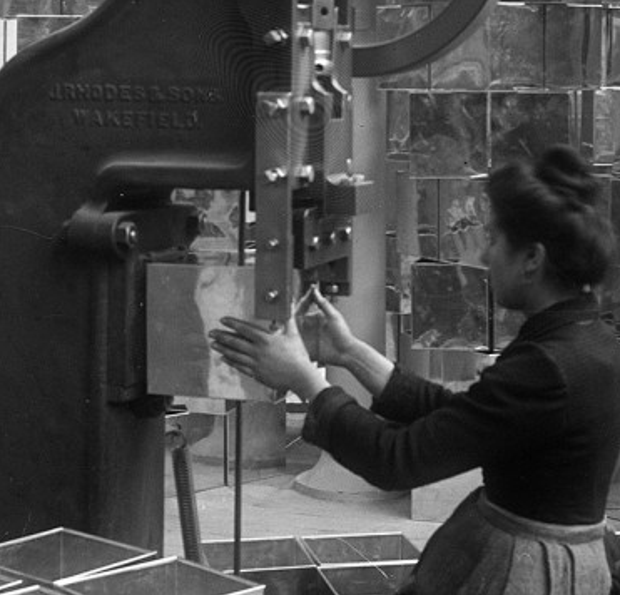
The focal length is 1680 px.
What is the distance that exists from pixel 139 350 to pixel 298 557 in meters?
0.81

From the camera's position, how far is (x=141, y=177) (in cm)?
240

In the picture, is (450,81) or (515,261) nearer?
(515,261)

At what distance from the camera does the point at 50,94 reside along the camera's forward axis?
246 centimetres

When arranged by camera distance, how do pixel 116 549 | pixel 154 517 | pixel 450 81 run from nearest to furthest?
pixel 116 549 < pixel 154 517 < pixel 450 81

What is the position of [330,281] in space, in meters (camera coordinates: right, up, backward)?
(0.03, 0.02, -2.41)

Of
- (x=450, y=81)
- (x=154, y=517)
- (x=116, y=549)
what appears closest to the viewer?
(x=116, y=549)

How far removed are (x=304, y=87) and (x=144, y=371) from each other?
53 cm

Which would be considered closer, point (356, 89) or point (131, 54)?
point (131, 54)

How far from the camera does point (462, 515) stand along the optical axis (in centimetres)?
258

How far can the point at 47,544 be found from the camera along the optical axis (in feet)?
7.44

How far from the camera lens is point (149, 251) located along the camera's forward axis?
2.49 meters

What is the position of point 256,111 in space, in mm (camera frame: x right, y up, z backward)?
(-71, 247, -2214)

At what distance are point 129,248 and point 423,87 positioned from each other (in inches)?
98.2

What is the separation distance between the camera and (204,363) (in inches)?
93.3

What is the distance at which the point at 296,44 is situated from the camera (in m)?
2.18

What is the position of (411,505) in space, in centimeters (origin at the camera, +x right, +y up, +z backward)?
(30, -62, -498)

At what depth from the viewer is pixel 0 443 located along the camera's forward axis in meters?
2.53

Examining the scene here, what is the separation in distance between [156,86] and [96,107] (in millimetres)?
107

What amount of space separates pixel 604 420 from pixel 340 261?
1.51ft

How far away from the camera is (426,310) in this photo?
484 cm

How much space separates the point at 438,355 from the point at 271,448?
731 millimetres
